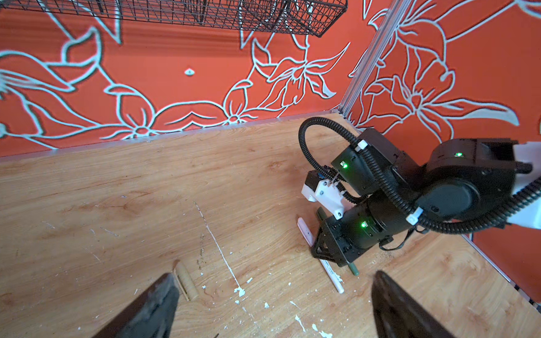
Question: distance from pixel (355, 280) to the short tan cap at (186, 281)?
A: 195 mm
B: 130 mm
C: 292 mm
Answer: C: 292 mm

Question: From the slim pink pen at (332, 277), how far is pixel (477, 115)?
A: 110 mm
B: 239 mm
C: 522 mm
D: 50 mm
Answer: C: 522 mm

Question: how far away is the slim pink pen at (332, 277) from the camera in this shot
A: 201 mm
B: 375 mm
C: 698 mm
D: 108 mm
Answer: B: 375 mm

